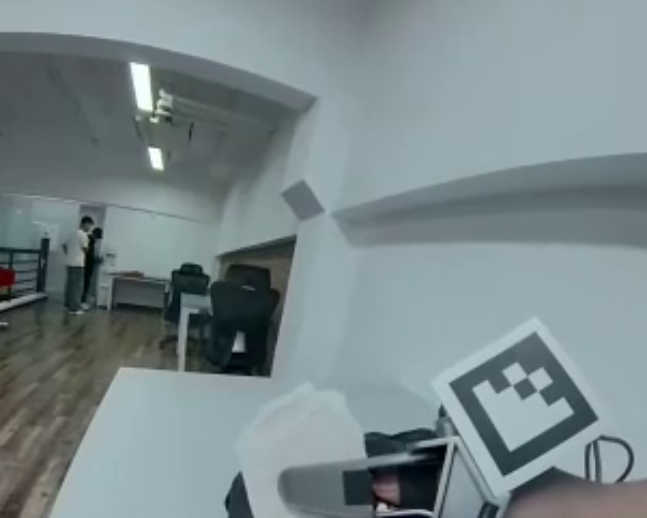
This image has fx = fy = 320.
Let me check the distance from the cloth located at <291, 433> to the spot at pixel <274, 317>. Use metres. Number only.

2.38

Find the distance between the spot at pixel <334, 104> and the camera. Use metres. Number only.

1.88

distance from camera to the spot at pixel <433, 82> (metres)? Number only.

1.25

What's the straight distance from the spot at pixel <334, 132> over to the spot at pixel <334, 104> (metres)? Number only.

0.18

